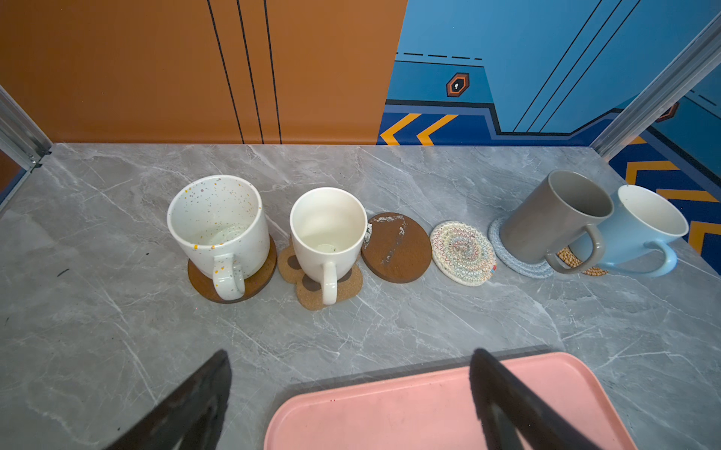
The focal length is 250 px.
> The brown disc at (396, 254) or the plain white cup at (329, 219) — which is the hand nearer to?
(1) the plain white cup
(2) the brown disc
(1) the plain white cup
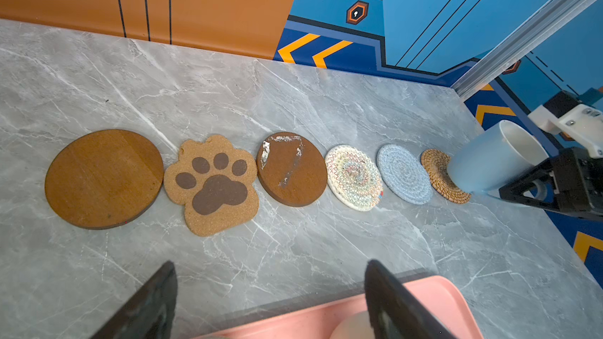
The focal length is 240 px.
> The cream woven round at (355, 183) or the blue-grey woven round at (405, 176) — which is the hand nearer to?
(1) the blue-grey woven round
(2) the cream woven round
(2) the cream woven round
